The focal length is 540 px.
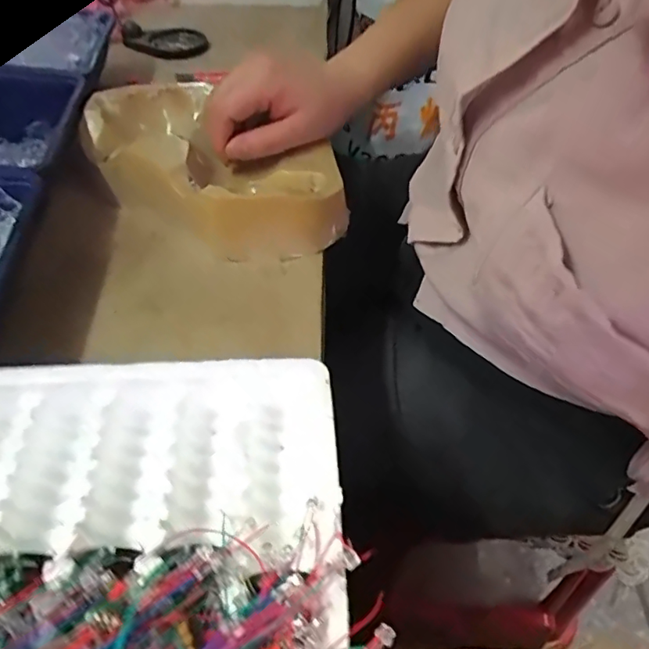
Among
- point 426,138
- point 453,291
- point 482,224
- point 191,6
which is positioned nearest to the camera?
point 482,224

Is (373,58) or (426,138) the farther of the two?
(426,138)

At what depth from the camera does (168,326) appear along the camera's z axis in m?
0.328

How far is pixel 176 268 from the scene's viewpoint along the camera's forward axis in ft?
1.186

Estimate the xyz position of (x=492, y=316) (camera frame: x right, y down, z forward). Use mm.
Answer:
(92, -4, 293)

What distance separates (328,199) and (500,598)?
0.780m

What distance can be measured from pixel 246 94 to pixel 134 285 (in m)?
0.151

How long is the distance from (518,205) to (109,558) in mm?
219

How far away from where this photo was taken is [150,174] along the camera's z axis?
38.0cm

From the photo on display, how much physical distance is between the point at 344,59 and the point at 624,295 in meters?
0.316

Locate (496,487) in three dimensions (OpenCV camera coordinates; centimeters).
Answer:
(11.9, 11.3, 37.2)

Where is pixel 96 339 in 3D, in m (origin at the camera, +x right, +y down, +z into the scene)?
(-0.131, 0.009, 0.308)

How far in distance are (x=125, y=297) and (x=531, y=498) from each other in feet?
1.001

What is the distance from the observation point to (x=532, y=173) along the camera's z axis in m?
0.219

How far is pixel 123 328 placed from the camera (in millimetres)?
318

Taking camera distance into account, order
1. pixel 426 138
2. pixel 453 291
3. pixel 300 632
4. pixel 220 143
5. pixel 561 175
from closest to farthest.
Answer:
pixel 300 632 < pixel 561 175 < pixel 453 291 < pixel 220 143 < pixel 426 138

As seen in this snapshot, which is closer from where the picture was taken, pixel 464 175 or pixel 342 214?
pixel 464 175

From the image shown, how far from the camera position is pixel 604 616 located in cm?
85.7

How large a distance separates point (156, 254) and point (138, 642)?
0.827ft

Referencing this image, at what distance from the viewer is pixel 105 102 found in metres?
0.413

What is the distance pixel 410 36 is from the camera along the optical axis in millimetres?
433

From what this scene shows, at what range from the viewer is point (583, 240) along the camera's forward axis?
195 mm

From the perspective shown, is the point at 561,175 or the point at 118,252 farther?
the point at 118,252
